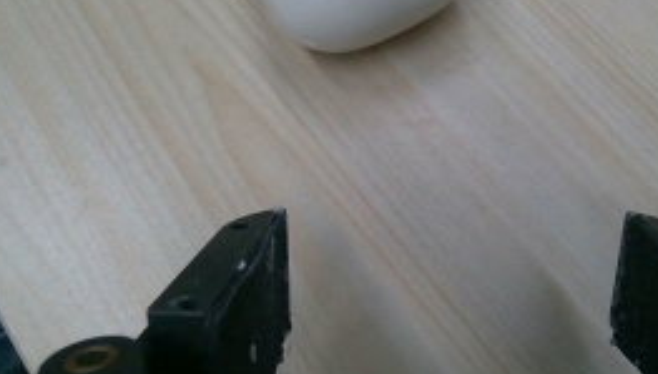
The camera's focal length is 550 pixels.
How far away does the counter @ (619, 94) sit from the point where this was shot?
0.134 m from the camera.
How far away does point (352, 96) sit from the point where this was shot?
0.142 m from the camera.
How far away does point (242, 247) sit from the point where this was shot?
0.082 m from the camera.
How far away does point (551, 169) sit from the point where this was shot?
0.129 m from the camera.
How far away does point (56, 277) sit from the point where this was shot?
0.136 m from the camera.
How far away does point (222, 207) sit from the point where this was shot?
0.136 m from the camera.
